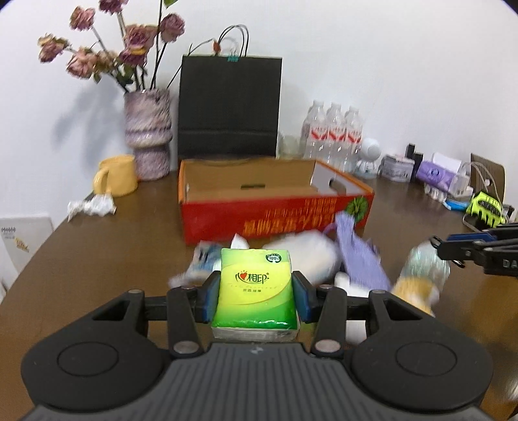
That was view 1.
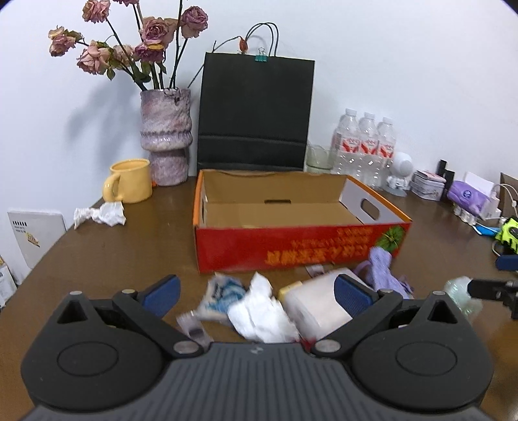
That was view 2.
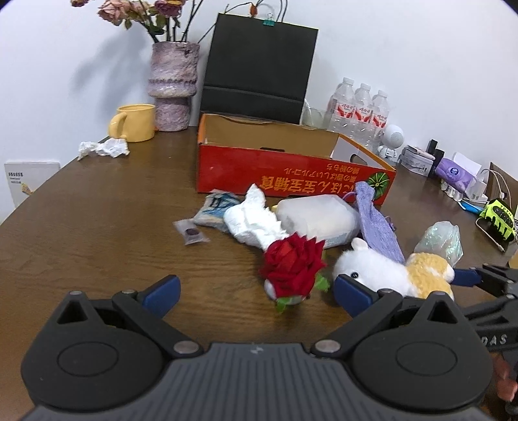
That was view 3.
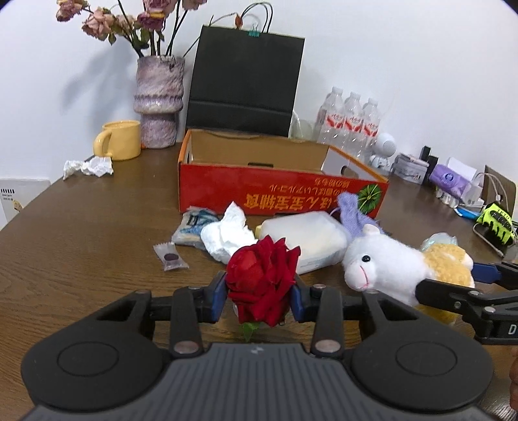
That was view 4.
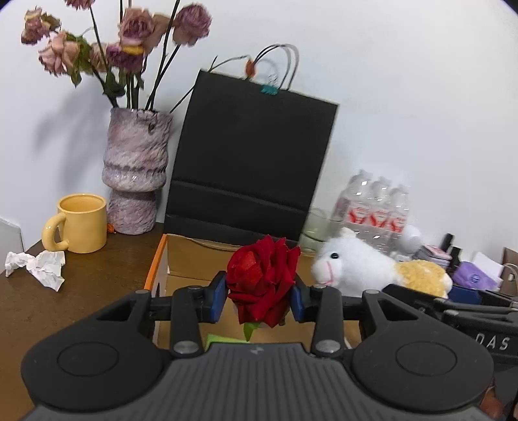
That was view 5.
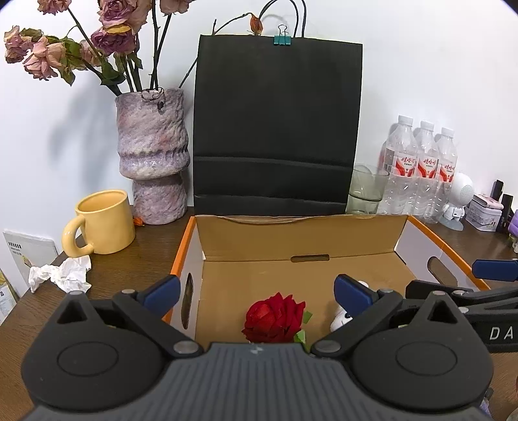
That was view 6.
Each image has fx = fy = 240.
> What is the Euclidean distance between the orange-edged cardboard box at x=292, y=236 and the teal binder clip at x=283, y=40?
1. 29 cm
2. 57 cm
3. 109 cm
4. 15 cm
1
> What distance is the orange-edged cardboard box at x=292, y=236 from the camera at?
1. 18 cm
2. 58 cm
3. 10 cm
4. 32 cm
4
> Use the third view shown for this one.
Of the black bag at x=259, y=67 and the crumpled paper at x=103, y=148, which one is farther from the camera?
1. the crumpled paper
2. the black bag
2
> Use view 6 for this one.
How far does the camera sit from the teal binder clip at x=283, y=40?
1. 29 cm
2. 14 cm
1
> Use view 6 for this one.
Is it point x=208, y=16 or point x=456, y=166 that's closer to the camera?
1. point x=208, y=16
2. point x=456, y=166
1
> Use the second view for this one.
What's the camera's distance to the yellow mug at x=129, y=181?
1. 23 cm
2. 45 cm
2
